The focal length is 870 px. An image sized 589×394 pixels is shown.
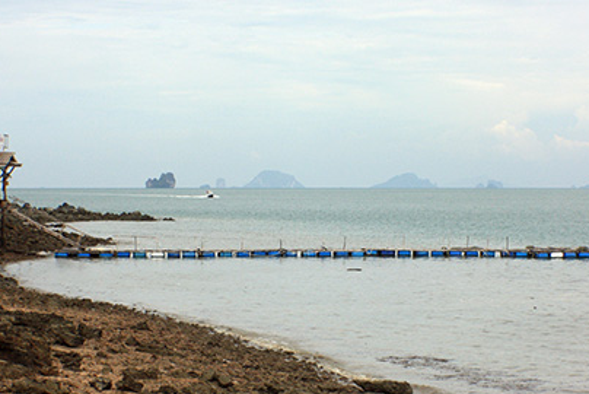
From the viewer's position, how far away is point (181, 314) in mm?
34399

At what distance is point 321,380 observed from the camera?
21.2m

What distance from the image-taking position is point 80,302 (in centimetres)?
3145

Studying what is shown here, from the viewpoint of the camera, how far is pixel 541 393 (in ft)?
69.2

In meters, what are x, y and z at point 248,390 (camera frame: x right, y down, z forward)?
(-0.96, 4.05, 18.12)

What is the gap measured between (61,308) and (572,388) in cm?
1670

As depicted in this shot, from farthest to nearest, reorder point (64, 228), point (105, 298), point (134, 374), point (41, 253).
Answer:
point (64, 228) → point (41, 253) → point (105, 298) → point (134, 374)

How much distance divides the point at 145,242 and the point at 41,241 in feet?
49.5

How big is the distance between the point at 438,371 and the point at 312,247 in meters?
52.0

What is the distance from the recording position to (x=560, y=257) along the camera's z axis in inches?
2544

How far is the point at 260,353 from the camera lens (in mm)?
24388

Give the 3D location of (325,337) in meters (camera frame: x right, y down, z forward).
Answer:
(1.07, 4.82, 29.53)

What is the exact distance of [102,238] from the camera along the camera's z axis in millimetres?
74532

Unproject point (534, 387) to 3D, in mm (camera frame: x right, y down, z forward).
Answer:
(6142, 4873, 21740)

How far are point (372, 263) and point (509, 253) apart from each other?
12698 mm

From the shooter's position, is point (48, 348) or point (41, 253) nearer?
point (48, 348)

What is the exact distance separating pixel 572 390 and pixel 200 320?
1558 cm

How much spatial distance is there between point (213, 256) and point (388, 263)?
12.7 m

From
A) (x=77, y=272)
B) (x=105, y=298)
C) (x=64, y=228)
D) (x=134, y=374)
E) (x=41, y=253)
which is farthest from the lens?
(x=64, y=228)

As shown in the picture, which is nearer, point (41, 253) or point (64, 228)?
point (41, 253)

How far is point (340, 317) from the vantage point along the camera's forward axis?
3439cm

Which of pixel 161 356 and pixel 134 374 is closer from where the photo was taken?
pixel 134 374

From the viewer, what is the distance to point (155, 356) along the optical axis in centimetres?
2096
